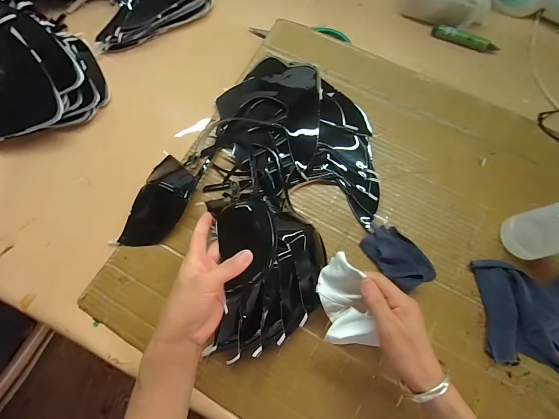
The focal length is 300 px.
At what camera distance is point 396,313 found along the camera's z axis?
31.2 centimetres

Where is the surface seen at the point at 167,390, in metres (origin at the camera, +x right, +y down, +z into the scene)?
(-0.105, 0.168, 0.275)

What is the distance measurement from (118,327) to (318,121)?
423mm

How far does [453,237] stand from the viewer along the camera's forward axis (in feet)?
1.42

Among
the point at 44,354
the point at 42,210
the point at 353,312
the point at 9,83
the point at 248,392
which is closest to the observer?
the point at 353,312

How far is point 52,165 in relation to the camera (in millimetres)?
479

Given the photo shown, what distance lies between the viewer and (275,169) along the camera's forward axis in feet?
1.49

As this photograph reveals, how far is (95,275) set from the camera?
17.16 inches

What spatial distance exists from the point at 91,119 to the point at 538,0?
0.81 metres

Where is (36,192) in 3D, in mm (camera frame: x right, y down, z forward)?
(-385, -27, 469)

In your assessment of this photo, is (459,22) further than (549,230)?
Yes

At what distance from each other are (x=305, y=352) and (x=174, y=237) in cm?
25.2

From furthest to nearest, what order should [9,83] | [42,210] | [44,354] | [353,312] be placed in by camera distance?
1. [44,354]
2. [9,83]
3. [42,210]
4. [353,312]

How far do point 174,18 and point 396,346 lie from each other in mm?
650

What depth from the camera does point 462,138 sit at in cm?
47.8

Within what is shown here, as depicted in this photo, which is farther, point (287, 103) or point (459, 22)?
point (459, 22)

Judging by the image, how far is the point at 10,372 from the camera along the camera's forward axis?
3.104ft

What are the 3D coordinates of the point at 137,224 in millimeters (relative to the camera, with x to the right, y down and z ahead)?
(-219, 22, 454)

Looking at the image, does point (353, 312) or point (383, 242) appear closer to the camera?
point (353, 312)

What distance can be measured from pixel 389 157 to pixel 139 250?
418mm

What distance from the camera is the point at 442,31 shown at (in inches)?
21.34

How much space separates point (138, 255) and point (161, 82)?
1.073ft

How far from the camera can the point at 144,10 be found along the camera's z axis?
0.55 metres
